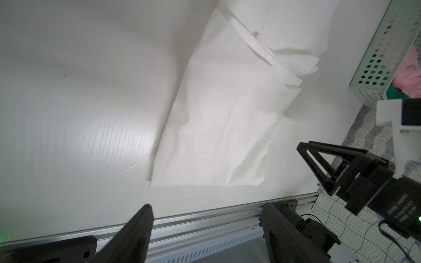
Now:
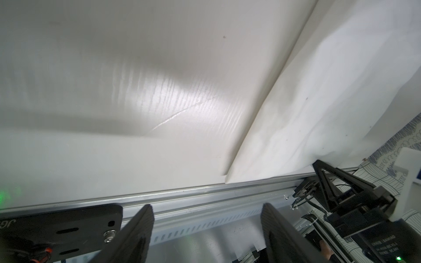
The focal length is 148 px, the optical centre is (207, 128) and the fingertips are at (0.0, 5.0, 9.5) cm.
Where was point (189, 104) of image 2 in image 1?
[146, 155]
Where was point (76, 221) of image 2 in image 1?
[59, 251]
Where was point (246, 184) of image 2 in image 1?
[209, 213]
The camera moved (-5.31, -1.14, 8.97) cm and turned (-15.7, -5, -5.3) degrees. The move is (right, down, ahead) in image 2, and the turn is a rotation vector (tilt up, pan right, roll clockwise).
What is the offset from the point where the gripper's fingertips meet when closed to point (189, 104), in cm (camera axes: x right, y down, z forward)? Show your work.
Match in image 1: (146, 155)
Lens distortion: small
With the camera's turn undone = (146, 155) rotated by (15.7, 5, 5.3) degrees = (161, 109)
Shift in x = 161 − 189 = -28 px
Pixels from centre = 161 − 207 = -46 px
Depth = (focal length × move right − pixels from centre × move ahead) ÷ shift = (148 × (-5.31) − (-46) × 8.97) ÷ (-28) = (-785.88 − (-412.62)) ÷ (-28) = -373.26 ÷ (-28) = 13.3 cm
Right of the camera ≈ -1.6 cm
Down from the camera ≈ -2.0 cm
From the fingertips = (right, down, depth) − fingertips = (-1.6, -2.0, 13.3) − (0.0, 5.0, 9.5) = (-1.6, -7.0, 3.8) cm
Between the fingers? no
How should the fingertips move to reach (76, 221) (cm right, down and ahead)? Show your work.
Match in image 1: (59, 251)
Lens distortion: small, but non-square pixels can throw off triangulation
Depth by eye ≈ 13.7 cm
Right of the camera ≈ -12.2 cm
Down from the camera ≈ 8.2 cm
From the fingertips = (right, down, depth) − fingertips = (-12.2, 8.2, 13.7) − (0.0, 5.0, 9.5) = (-12.2, 3.2, 4.2) cm
Between the fingers? no
